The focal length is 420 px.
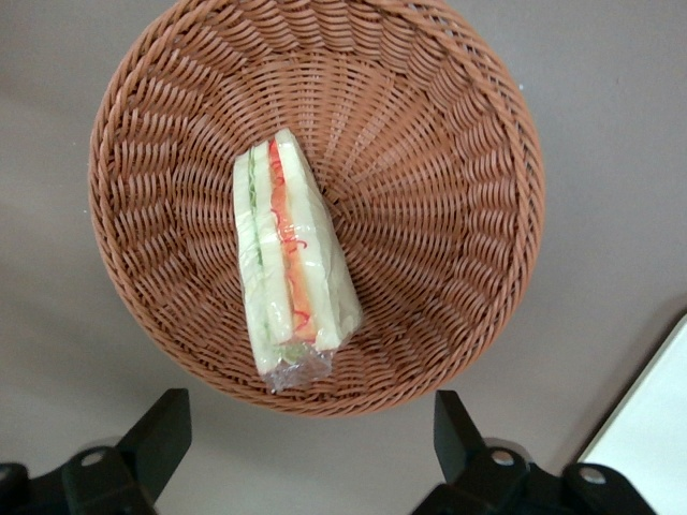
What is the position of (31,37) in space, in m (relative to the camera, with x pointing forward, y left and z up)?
(0.294, 0.223, 0.160)

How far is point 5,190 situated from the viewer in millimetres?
333

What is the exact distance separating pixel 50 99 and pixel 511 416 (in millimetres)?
448

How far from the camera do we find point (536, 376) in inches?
13.66

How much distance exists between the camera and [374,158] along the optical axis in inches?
11.27

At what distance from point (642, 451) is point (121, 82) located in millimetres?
492

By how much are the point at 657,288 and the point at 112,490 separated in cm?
36.6

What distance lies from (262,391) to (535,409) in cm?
23.2

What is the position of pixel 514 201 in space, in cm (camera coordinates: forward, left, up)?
(25.3, -10.3, 3.8)

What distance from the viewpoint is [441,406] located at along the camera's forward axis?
13.5 cm

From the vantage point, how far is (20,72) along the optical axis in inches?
11.91

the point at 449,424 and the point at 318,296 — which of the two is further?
the point at 318,296

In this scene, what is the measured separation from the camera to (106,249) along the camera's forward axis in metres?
0.29

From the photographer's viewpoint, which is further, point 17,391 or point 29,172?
point 17,391

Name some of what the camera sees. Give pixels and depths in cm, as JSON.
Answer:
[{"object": "sandwich", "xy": [288, 268], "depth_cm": 22.9}, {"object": "basket", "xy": [451, 129], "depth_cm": 28.1}]

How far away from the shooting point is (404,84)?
0.28 meters

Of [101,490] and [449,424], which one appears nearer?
[101,490]

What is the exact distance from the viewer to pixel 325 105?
28.1cm
